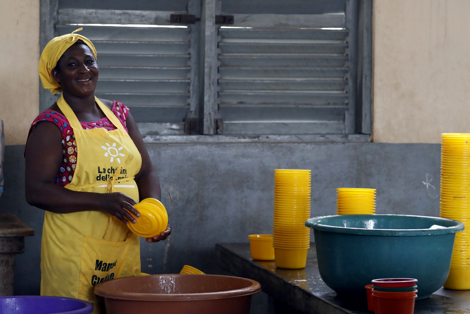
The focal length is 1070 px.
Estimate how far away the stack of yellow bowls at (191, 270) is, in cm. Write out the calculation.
Opposite edges: (179, 273), (205, 273)
Real size ~ 11.1 cm
Size in the image = 205 - 179 = 26 px
Depth = focal length * real size / size in the image = 1070 * 11.1 / 26 = 456.8 cm
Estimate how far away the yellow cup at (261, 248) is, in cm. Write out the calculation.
Opposite edges: (250, 247), (273, 248)
Real size ~ 10.8 cm
Size in the image = sqrt((273 - 250)**2 + (248 - 247)**2) = 23 px
Depth = focal length * real size / size in the image = 1070 * 10.8 / 23 = 502.4 cm
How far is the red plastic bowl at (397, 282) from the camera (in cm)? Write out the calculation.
Opposite edges: (371, 281), (417, 281)
Real size ~ 16.4 cm
Size in the image = 417 - 371 = 46 px
Depth = focal length * real size / size in the image = 1070 * 16.4 / 46 = 381.5 cm
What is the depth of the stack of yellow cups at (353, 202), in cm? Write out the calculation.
Opposite edges: (336, 201), (375, 201)
Real size ~ 16.3 cm
Size in the image = 375 - 336 = 39 px
Depth = focal length * real size / size in the image = 1070 * 16.3 / 39 = 447.2 cm
